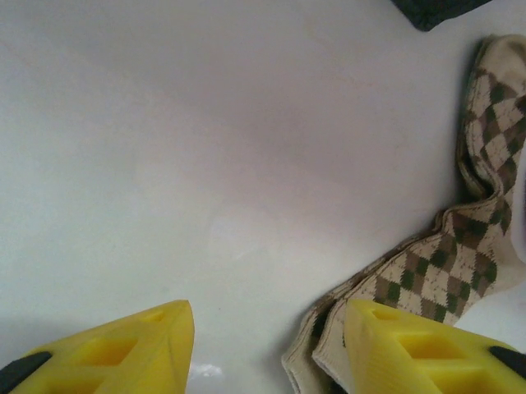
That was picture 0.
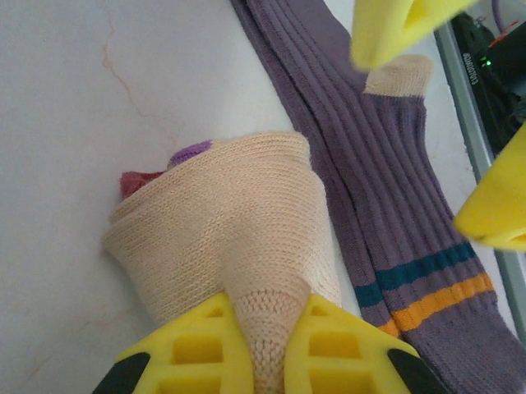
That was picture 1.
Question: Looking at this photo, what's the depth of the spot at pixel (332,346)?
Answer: 70 millimeters

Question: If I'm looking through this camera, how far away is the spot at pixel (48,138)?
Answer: 117 millimeters

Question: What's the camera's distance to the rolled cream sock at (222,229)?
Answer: 88 millimeters

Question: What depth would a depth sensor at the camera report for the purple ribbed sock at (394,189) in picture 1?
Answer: 182 millimeters

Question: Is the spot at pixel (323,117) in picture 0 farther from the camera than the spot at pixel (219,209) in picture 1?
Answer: yes

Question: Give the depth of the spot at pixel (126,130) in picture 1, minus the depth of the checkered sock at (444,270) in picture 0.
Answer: -82 millimeters

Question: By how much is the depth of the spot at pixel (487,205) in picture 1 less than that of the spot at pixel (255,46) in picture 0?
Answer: 39 millimeters

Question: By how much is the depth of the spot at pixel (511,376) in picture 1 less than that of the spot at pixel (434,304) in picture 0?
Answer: 57 millimeters

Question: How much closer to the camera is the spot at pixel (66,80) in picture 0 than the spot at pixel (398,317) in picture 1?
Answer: 32 millimeters

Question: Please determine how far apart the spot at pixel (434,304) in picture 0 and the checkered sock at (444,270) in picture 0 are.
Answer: 23 millimeters

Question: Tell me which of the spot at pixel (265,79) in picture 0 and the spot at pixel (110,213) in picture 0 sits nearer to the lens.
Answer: the spot at pixel (110,213) in picture 0

